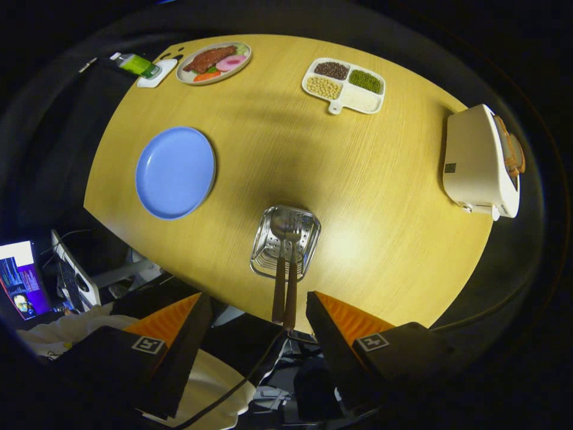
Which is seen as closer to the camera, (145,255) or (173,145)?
(173,145)

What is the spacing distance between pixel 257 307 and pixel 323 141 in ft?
1.280

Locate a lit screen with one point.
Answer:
(19,278)

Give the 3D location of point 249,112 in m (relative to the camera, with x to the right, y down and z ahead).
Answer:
(-0.064, -0.228, 0.325)

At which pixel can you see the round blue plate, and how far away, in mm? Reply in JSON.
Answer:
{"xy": [175, 172], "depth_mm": 343}

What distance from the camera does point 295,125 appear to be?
1.045ft

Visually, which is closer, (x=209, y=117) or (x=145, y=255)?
(x=209, y=117)

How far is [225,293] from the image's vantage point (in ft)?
1.198

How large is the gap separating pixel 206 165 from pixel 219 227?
136 millimetres

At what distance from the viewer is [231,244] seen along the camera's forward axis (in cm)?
35.1

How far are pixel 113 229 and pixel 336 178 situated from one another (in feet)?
1.898

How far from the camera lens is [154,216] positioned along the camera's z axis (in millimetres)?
335

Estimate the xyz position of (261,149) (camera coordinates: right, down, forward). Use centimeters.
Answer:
(-4.1, -13.4, 32.9)

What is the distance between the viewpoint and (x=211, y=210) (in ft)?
1.145

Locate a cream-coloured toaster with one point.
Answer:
[478,161]

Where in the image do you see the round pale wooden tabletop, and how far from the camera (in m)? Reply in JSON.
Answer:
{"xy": [255, 149], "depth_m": 0.330}

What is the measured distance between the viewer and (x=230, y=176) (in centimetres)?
33.9

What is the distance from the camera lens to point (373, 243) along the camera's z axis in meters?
0.319

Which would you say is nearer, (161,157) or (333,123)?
(333,123)

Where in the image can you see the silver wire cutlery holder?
[285,243]

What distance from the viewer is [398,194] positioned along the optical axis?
306 mm

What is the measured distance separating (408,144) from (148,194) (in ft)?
1.796

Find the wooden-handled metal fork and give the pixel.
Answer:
[292,269]
